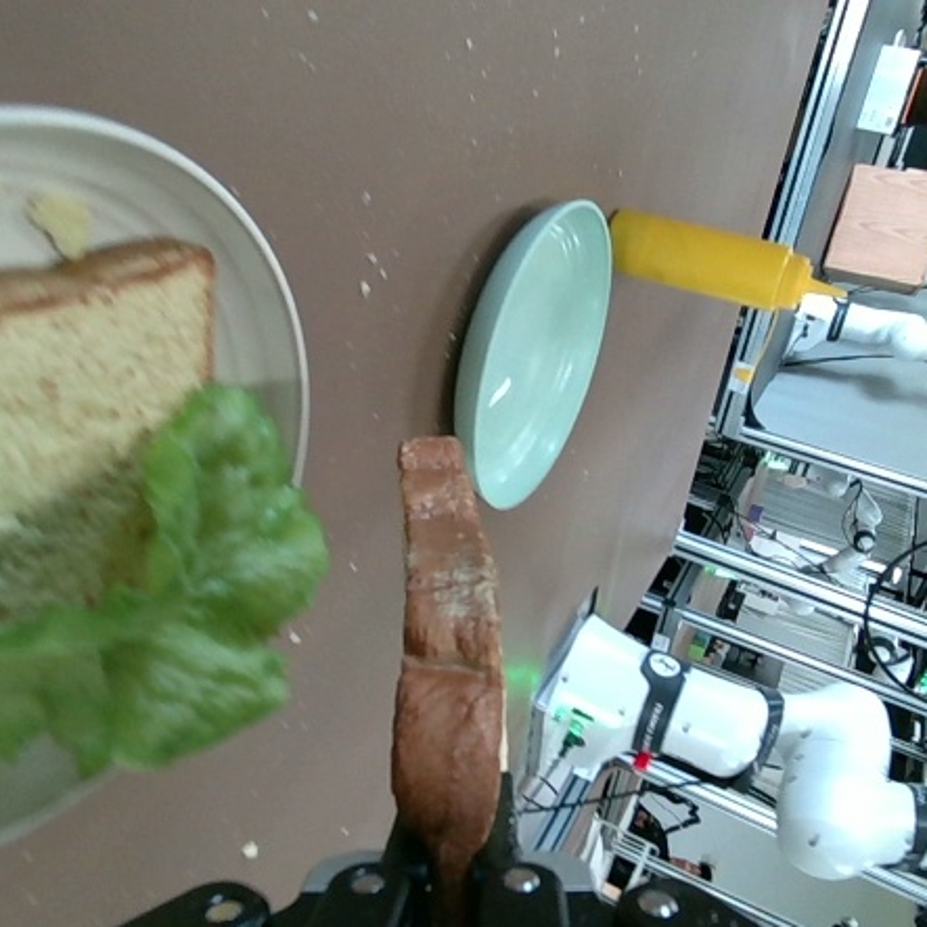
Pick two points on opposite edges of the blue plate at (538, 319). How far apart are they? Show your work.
True span ≈ 18.8 cm
Edge pixels: (492, 506), (567, 203)
Span in pixels = √((567 - 492)² + (506 - 203)²) = 312 px
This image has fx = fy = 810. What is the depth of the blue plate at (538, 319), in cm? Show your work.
Depth = focal length × true span / span in pixels = 810 × 18.8 / 312 = 48.8 cm
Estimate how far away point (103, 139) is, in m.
0.198
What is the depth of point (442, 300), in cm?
41.8
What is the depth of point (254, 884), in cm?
44.4
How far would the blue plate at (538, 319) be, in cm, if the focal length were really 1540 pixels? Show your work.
Depth = focal length × true span / span in pixels = 1540 × 18.8 / 312 = 92.8 cm
